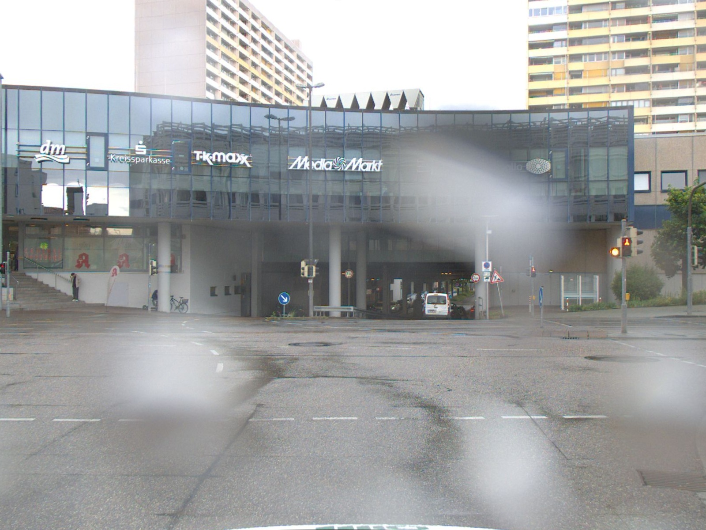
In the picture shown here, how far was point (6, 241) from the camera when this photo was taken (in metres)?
46.8

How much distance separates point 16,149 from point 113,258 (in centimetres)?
911

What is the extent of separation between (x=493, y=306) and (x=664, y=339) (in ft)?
110

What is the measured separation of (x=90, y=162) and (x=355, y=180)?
16.1 meters

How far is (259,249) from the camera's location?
2290 inches

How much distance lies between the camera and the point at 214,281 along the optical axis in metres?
51.1

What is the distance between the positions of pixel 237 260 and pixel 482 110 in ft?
70.7

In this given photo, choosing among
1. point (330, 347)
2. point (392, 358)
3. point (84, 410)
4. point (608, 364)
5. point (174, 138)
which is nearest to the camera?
point (84, 410)

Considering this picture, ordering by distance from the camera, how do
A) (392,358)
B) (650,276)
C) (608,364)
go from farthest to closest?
(650,276) → (392,358) → (608,364)

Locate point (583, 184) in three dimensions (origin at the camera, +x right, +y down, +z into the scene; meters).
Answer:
(14.77, -4.88, 45.98)

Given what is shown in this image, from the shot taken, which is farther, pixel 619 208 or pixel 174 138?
pixel 619 208

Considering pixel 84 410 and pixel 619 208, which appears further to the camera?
pixel 619 208

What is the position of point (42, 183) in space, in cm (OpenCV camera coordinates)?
(-1756, -437, 3985)

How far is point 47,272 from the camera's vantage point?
44.8 meters

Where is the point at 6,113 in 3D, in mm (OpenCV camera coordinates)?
(-19506, -8135, 39610)

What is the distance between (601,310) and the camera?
3897 cm

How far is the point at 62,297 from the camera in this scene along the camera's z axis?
145 ft

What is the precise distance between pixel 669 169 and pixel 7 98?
43742 millimetres

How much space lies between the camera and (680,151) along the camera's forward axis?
51.2 meters

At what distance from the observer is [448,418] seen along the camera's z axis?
794 cm

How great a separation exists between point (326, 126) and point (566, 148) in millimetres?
15390

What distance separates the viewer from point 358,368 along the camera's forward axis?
42.0 ft

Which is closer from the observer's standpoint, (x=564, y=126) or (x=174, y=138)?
(x=174, y=138)
